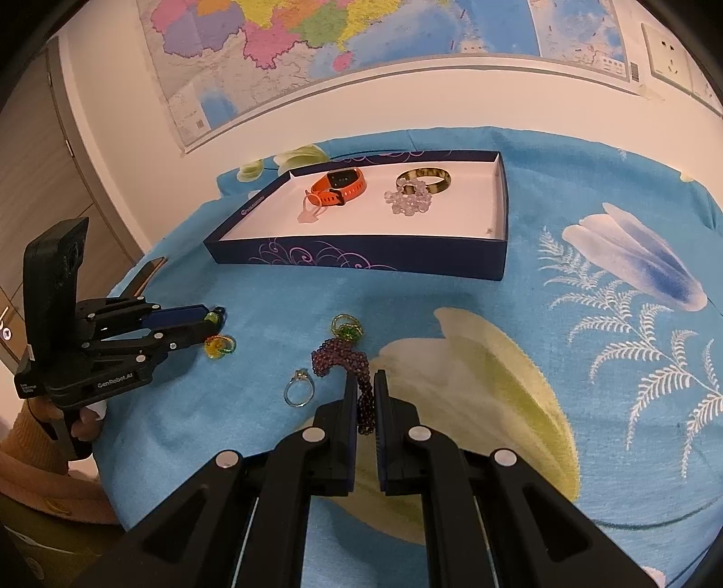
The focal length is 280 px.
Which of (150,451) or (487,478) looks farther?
(150,451)

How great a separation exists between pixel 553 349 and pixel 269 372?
16.6cm

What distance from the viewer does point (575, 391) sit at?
0.102 metres

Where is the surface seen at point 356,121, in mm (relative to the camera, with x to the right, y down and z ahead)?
(-10, -299, 359)

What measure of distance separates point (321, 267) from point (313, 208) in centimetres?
12.0

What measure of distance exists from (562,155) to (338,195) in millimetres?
297

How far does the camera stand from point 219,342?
0.602ft

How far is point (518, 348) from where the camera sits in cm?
12.9

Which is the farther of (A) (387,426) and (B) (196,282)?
(B) (196,282)

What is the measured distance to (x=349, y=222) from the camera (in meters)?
0.260

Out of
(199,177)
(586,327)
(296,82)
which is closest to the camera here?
(586,327)

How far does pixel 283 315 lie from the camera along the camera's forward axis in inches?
7.67

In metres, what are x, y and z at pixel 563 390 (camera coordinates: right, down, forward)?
(0.098, 0.038, 0.105)

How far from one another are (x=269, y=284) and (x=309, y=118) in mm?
339

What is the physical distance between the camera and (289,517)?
44mm

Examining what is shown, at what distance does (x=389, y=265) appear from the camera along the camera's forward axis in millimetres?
193

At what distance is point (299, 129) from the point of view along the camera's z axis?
1.314ft

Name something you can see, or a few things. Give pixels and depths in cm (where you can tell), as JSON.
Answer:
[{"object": "purple bead bracelet", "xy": [344, 358]}, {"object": "silver ring", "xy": [298, 391]}, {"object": "green-gold ring", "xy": [346, 322]}, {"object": "dark blue tray", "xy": [362, 257], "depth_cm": 19.7}]
